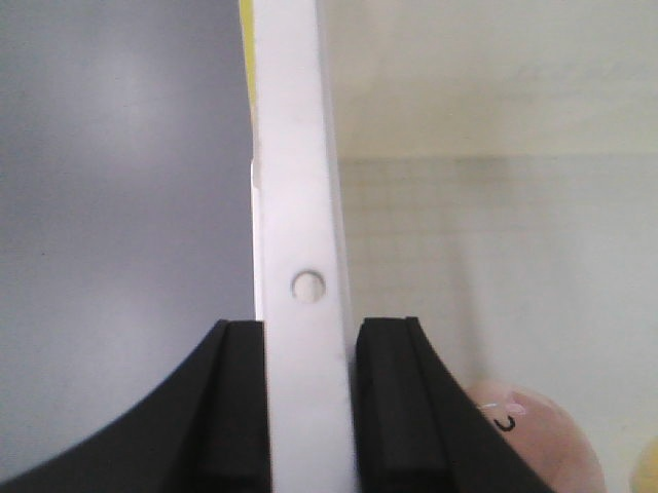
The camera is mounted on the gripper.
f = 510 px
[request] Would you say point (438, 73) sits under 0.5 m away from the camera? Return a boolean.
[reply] True
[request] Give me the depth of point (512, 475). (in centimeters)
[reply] 7.1 cm.
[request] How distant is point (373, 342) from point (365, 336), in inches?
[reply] 0.1 in.
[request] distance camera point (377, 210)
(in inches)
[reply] 14.4 in.
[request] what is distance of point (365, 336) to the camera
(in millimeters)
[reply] 101 mm.
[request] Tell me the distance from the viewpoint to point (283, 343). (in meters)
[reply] 0.089 m.
